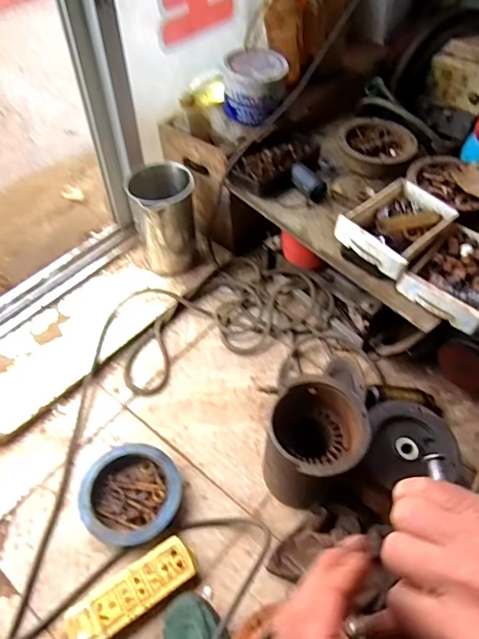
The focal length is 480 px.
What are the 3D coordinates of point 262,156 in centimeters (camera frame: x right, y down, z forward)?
(4.6, -33.1, 97.7)

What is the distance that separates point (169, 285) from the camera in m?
1.092

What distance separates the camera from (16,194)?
3.912 ft

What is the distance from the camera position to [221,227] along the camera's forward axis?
3.606 feet

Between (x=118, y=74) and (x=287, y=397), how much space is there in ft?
2.217

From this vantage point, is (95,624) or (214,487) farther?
(214,487)

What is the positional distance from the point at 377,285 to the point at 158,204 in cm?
45.9

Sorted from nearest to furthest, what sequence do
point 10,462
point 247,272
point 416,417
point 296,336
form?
1. point 416,417
2. point 10,462
3. point 296,336
4. point 247,272

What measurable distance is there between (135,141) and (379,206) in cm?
52.5

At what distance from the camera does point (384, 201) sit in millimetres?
827

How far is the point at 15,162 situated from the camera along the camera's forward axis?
1.270 metres

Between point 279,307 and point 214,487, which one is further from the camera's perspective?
point 279,307

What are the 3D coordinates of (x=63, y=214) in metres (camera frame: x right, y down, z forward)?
(-0.435, -0.259, 1.194)

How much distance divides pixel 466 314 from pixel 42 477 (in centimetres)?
74.4

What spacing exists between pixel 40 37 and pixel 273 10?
111.3 cm

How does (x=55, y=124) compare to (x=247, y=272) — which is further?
(x=55, y=124)

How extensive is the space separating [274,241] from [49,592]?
2.424ft

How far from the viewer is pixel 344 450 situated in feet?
2.328

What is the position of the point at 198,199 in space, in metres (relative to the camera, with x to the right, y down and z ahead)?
(-0.094, -0.272, 1.091)

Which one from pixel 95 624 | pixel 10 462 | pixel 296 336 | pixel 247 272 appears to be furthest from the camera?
pixel 247 272

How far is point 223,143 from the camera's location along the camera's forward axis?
103.3cm

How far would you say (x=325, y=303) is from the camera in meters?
1.052

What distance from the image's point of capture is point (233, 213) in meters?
1.093
